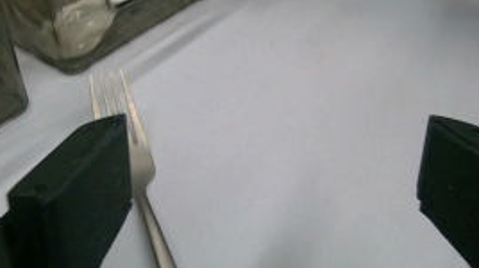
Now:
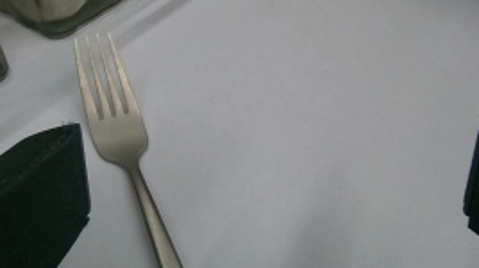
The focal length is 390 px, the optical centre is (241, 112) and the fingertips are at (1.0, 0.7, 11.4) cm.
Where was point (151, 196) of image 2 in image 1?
[157, 221]
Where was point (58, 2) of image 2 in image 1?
[75, 41]
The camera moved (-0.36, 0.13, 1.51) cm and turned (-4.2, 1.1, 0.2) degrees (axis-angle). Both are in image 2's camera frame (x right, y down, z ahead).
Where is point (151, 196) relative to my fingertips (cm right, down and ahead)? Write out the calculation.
Same point in image 1: (157, 221)
Lens distortion: small
Without the rotation = (157, 221) rotated by (4.2, -1.1, -0.2) degrees = (151, 191)
Shift in y = 191 − 196 = -5 px, too small to triangulate
Depth ≈ 16.1 cm
Right of the camera = (x − centre x) × depth ÷ focal length = (151 − 241) × 16.1 ÷ 390 = -3.7 cm
Down from the camera = (y − centre y) × depth ÷ focal length = (196 − 112) × 16.1 ÷ 390 = 3.5 cm
From the fingertips = (right, down, depth) − fingertips = (-3.7, 3.5, 16.1) − (1.0, 0.7, 11.4) = (-4.7, 2.8, 4.7) cm
Is that point where the fingertips would close? no
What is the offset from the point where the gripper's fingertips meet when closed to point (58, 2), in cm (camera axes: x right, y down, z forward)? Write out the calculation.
Same point in image 1: (75, 41)
Lens distortion: small
Without the rotation = (75, 41) rotated by (4.2, -1.1, -0.2) degrees = (63, 11)
Shift in y = 11 − 2 = 9 px, too small to triangulate
Depth ≈ 20.7 cm
Right of the camera = (x − centre x) × depth ÷ focal length = (58 − 241) × 20.7 ÷ 390 = -9.7 cm
Down from the camera = (y − centre y) × depth ÷ focal length = (2 − 112) × 20.7 ÷ 390 = -5.8 cm
From the fingertips = (right, down, depth) − fingertips = (-9.7, -5.8, 20.7) − (1.0, 0.7, 11.4) = (-10.7, -6.5, 9.3) cm
Is that point where the fingertips would close? no
